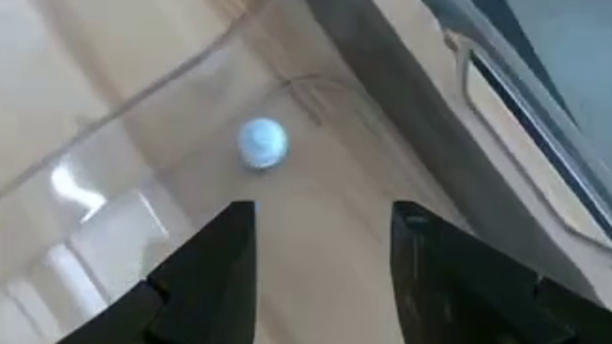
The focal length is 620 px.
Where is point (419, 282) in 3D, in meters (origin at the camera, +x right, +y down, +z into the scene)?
(0.016, 0.016, 0.091)

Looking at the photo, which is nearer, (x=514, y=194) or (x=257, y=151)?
(x=257, y=151)

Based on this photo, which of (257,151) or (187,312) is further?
(257,151)

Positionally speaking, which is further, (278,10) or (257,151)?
(278,10)

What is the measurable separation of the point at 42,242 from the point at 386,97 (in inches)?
6.13

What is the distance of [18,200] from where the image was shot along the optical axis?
0.827 feet

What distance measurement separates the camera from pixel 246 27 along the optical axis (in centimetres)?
26.4

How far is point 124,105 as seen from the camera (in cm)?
25.8

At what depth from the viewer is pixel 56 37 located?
257 millimetres

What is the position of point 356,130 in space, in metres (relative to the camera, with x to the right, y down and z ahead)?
(0.021, -0.018, 0.266)

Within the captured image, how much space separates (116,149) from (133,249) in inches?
1.68

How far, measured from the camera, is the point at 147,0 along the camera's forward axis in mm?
261

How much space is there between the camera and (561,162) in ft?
0.895

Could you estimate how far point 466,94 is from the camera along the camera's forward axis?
0.256 metres

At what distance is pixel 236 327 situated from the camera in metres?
0.083

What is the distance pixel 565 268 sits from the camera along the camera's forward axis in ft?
0.838

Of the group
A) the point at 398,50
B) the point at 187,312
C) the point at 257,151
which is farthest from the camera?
the point at 398,50

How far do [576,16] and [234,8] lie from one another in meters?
1.138

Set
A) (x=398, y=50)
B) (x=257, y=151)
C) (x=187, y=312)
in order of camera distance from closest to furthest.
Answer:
1. (x=187, y=312)
2. (x=257, y=151)
3. (x=398, y=50)

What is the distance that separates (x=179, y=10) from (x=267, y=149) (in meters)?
0.087

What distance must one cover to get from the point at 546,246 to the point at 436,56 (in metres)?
0.088

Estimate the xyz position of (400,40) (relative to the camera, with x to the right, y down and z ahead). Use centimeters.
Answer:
(3.8, -5.4, 24.9)

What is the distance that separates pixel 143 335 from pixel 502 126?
22.2 cm
